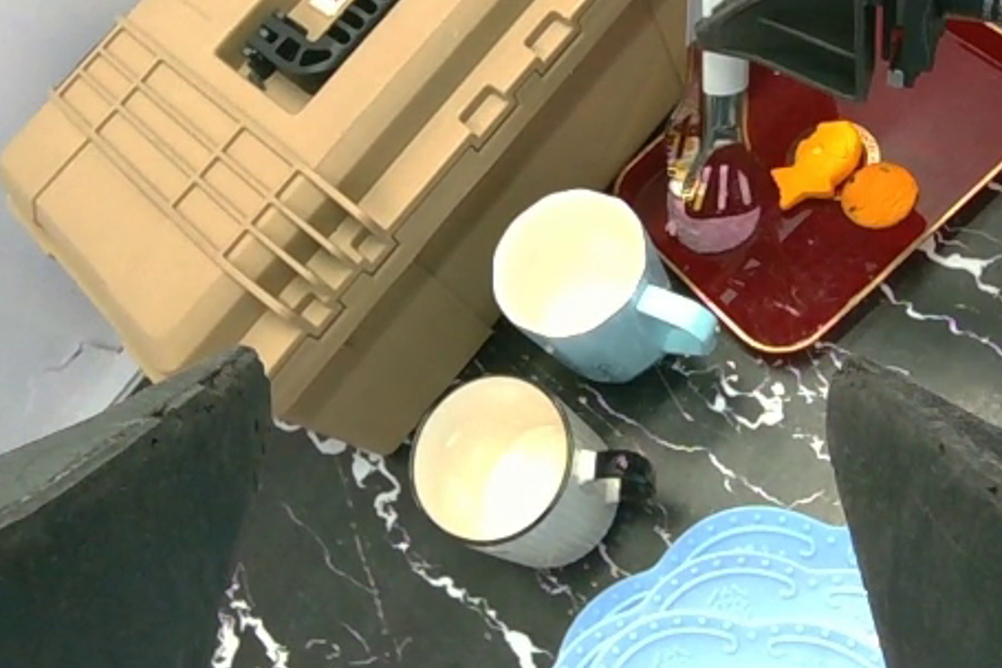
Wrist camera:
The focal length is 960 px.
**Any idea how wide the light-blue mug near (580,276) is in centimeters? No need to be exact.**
About 7 cm.

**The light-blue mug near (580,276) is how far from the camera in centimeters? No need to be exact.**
About 48 cm.

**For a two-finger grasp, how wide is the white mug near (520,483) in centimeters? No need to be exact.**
About 8 cm.

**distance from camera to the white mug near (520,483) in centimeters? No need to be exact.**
About 47 cm.

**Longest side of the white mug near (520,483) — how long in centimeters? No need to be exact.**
About 12 cm.

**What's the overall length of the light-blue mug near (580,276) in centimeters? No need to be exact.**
About 11 cm.

